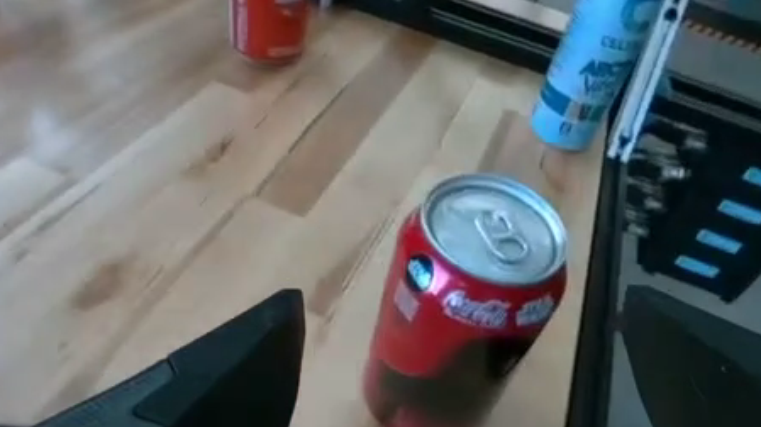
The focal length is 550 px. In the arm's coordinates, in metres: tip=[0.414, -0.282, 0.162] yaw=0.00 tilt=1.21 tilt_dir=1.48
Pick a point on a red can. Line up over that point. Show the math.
Red can: at (475, 275)
Going straight down, the gripper lands: below the image
Gap right in the image ≈ 0.019 m
Gap up in the image ≈ 0.053 m
Image right, in the arm's axes = (cos(yaw), sin(yaw)) = (cos(0.00), sin(0.00)) = (1.000, 0.000)
Image up, in the arm's axes = (-sin(yaw), cos(yaw)) = (0.000, 1.000)
Move = gap right × image right + gap up × image up = 0.019 × (1.000, 0.000) + 0.053 × (0.000, 1.000) = (0.019, 0.053) m
New position = tip + move = (0.414, -0.282) + (0.019, 0.053) = (0.433, -0.229) m
Length of the move = √(0.019² + 0.053²) = 0.056 m
Lined up already (within 0.02 m)? 0.056 ≥ 0.02, so no
